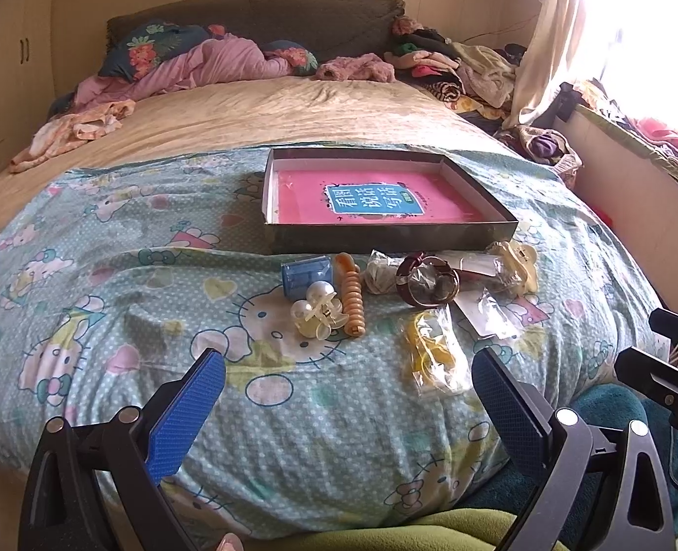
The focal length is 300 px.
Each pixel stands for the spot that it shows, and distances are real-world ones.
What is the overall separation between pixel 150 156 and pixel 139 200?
225mm

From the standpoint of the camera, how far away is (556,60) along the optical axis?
108.2 centimetres

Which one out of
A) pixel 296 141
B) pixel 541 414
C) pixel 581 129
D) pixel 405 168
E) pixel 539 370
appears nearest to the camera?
pixel 541 414

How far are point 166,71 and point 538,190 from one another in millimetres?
1570

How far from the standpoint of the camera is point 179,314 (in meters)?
0.238

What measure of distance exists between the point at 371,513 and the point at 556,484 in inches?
7.93

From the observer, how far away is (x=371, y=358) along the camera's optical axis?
0.761ft

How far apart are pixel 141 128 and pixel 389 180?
2.457ft

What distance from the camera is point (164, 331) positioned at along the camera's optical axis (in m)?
0.224

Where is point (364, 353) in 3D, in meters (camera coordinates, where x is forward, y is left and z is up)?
(0.235, -0.020, -0.062)

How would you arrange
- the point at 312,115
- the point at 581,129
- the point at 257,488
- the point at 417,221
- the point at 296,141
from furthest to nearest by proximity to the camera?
the point at 581,129 > the point at 312,115 > the point at 296,141 > the point at 417,221 > the point at 257,488

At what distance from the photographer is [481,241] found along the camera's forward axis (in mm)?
333

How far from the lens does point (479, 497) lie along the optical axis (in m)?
0.184

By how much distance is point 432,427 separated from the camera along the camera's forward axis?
0.657 ft

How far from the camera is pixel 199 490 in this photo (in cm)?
15.9

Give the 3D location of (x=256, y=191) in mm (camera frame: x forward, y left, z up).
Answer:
(394, 113, 114)

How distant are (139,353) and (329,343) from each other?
0.165 meters

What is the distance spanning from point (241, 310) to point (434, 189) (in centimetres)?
34.8

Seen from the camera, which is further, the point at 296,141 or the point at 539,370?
the point at 296,141

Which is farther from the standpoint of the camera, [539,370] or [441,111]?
[441,111]

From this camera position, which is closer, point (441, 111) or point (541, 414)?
point (541, 414)

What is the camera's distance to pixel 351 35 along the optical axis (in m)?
1.570

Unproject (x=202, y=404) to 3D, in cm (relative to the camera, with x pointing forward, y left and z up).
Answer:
(9.1, 4.8, -4.5)
